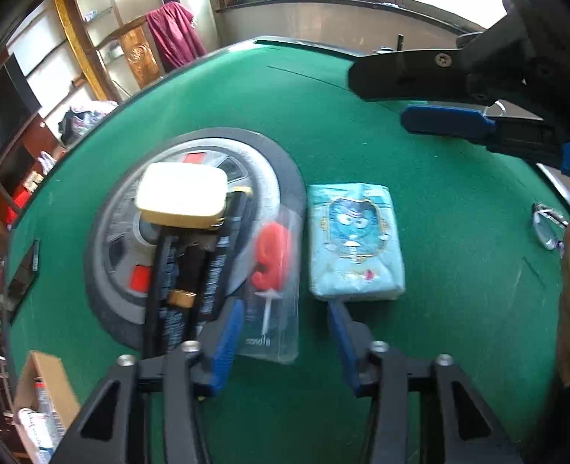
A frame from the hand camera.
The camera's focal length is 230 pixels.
By my estimate, the surface at x=342, y=314 is 4 in from the camera.
Looking through the camera, the surface at x=453, y=186 is about 7 in away.
From the viewpoint of this photo, the surface at x=324, y=291 is 5 in away.
